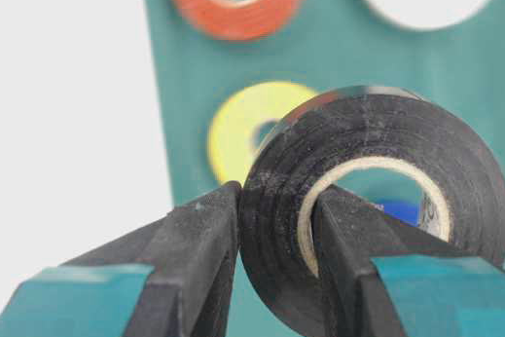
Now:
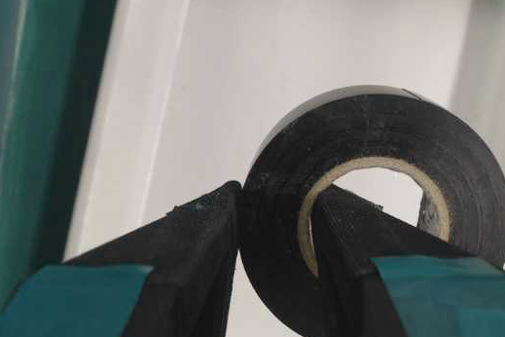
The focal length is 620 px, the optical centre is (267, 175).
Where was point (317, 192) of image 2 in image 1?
moved
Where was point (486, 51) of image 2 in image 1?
out of view
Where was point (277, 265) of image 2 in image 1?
moved
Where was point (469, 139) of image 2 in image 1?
moved
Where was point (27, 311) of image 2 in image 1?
on the gripper
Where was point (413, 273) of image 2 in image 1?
on the gripper
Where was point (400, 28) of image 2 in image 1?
out of view
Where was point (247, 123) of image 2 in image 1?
out of view
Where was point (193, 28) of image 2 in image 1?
out of view
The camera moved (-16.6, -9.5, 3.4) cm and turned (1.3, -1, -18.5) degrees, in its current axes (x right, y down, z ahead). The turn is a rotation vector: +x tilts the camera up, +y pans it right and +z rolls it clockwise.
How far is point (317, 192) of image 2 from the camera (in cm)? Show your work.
In image 1: it moved, so can't triangulate
Depth: about 14.6 cm
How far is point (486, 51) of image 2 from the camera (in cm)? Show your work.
In image 1: out of view, so can't triangulate
Depth: about 34.7 cm
